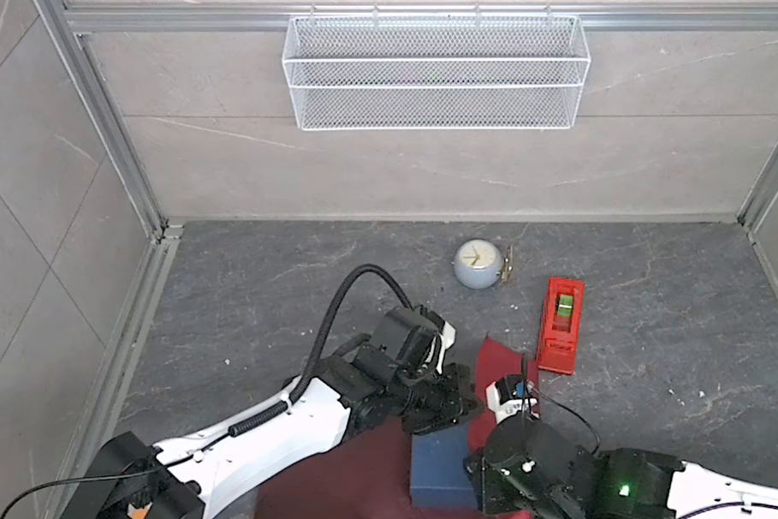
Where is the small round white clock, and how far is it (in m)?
(475, 265), 1.110 m
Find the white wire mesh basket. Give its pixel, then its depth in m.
(331, 82), 0.952 m
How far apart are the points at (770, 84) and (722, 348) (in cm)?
44.7
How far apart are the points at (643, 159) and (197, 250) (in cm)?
85.5
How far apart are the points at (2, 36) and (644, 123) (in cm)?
98.5
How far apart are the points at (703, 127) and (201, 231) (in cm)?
95.3
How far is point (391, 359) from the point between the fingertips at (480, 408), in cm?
22.1
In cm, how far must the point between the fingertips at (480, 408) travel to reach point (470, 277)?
33.2
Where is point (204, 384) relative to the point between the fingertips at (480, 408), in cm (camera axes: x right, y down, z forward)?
-43.1, -0.1, 17.6
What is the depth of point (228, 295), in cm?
111.5
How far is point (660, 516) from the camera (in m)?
0.514
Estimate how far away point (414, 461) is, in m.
0.843
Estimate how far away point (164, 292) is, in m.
1.130
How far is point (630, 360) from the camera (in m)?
1.030
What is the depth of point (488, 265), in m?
1.108
